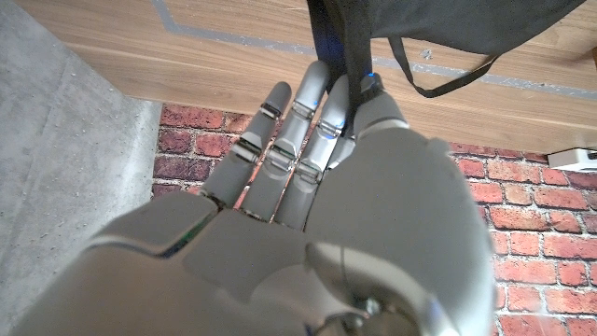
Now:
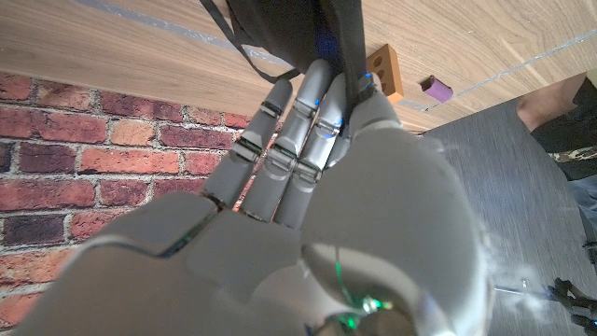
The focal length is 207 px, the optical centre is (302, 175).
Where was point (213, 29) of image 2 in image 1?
[381, 49]
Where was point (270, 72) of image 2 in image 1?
[428, 85]
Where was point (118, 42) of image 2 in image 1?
[291, 76]
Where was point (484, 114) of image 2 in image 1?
out of view
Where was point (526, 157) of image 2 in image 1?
out of view
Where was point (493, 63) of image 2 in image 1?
out of view
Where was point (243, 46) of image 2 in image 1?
[409, 61]
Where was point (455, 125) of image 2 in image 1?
out of view
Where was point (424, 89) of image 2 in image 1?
out of view
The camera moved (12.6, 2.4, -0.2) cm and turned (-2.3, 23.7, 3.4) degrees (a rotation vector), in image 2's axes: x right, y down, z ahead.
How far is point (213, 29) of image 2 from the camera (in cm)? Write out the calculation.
Match in image 1: (381, 49)
Lens distortion: small, but non-square pixels can throw off triangulation
Depth by eye ≈ 35.6 cm
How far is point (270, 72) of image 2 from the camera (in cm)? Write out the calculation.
Match in image 1: (428, 85)
Lens distortion: small, but non-square pixels can throw off triangulation
Depth by eye ≈ 47.2 cm
